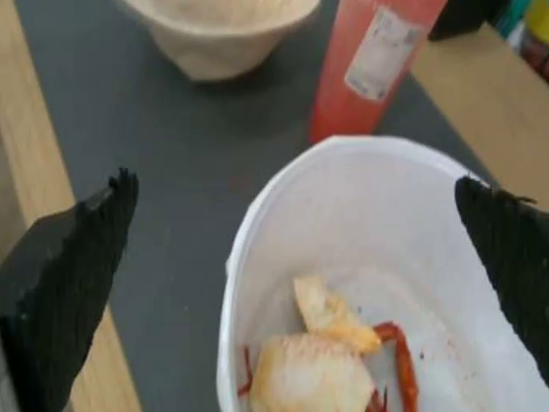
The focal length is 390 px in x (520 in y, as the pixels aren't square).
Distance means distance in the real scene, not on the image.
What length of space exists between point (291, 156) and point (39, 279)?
30.0 centimetres

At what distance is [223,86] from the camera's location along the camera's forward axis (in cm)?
38.3

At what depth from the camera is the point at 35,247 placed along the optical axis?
0.281 feet

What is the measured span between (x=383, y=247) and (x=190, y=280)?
0.150m

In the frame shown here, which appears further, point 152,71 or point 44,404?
point 152,71

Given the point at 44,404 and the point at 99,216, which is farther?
the point at 99,216

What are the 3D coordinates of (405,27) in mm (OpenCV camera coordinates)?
(94, -96, 278)

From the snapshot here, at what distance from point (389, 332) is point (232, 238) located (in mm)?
131

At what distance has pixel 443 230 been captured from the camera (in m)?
0.288

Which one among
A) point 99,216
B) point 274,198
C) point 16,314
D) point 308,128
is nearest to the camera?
point 16,314

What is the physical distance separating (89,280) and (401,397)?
0.831ft

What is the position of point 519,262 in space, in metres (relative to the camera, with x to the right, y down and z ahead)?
(0.062, 0.011, 0.100)

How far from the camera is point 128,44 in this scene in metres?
0.374

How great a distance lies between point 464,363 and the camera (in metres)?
0.304

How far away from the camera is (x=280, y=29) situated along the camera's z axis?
0.341 m

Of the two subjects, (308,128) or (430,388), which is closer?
(430,388)

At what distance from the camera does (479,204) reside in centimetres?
11.5

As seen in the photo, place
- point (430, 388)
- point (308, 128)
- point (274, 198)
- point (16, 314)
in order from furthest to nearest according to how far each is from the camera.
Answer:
point (308, 128)
point (430, 388)
point (274, 198)
point (16, 314)

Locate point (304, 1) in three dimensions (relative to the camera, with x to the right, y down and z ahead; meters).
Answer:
(0.030, -0.152, 0.381)

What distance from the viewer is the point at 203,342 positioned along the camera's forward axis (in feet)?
0.905

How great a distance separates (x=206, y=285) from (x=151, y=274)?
40 millimetres

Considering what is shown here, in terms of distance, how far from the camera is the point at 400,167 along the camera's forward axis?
27.4cm

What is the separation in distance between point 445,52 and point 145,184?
1.409ft
